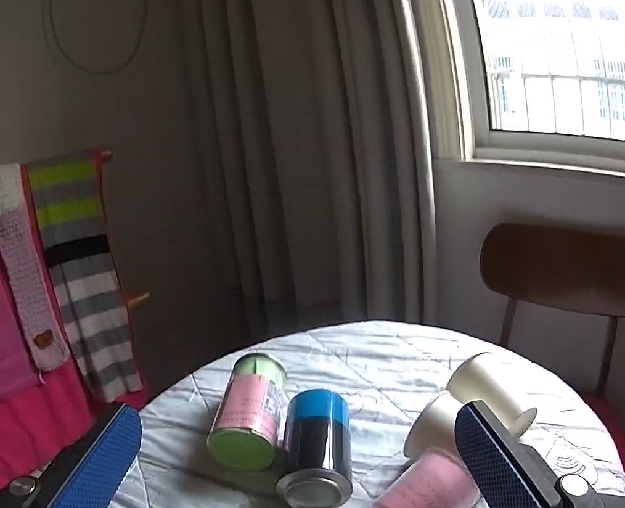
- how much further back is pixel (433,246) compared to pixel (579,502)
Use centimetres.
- 87.8cm
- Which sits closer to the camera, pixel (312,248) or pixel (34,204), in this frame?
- pixel (34,204)
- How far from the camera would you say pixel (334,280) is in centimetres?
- 118.4cm
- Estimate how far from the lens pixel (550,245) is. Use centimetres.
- 73.6cm
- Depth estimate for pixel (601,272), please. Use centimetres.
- 65.8cm
